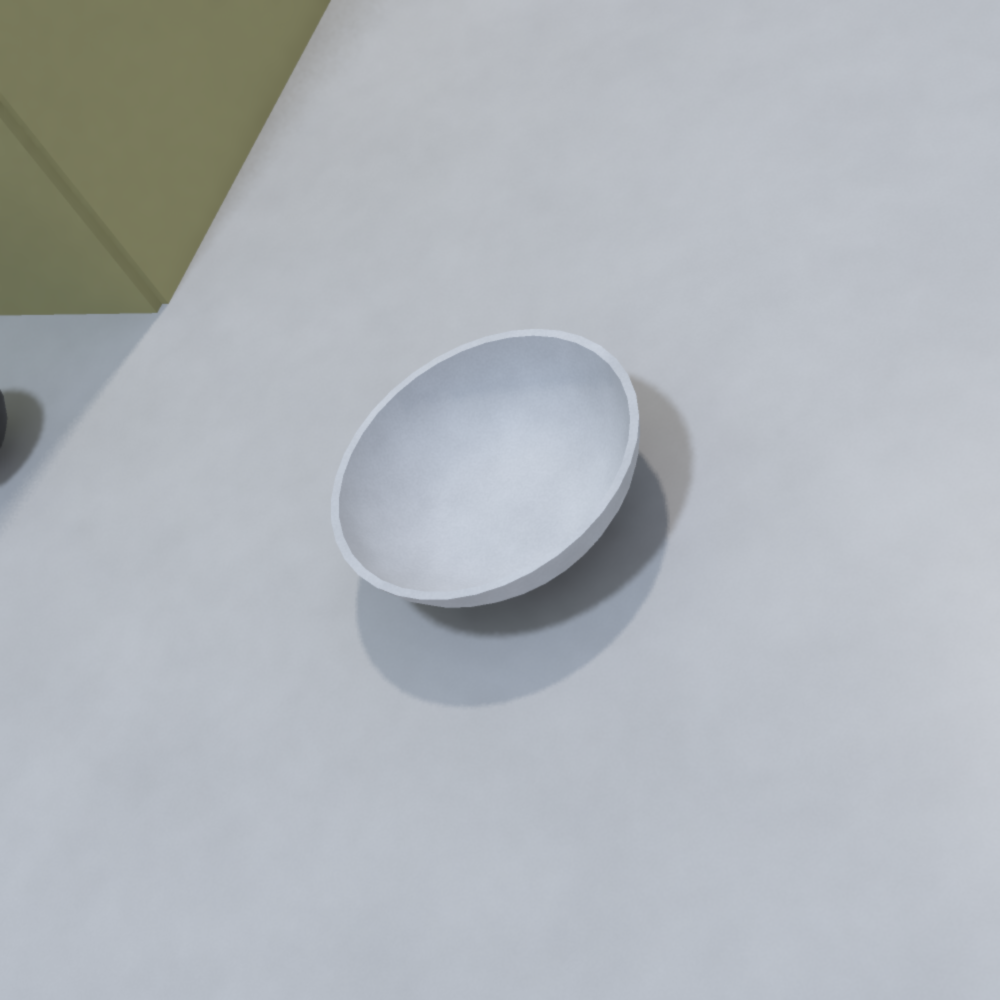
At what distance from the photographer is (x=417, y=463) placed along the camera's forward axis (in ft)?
2.329

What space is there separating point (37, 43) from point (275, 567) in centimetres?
22.4

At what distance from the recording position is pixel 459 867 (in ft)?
2.022

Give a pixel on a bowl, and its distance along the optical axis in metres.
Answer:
(488, 469), 0.706 metres

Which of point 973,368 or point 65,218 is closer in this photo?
point 973,368

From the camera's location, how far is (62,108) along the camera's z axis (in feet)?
2.593

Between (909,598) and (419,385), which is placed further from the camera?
(419,385)

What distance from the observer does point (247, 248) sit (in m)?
0.847

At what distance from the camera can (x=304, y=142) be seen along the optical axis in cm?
87.6

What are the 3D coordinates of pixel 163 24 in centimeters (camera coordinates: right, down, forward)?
(-13.7, -19.3, 83.8)

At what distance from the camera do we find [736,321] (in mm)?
705

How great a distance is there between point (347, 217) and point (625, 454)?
9.23 inches

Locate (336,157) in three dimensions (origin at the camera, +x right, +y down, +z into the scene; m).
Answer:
(-0.068, -0.143, 0.860)

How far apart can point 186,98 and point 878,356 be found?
33.4cm

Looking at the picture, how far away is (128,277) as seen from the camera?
831 mm

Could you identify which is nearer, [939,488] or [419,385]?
[939,488]

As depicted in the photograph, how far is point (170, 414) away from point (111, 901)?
0.213 m

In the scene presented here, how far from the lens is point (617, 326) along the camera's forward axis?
0.728 m
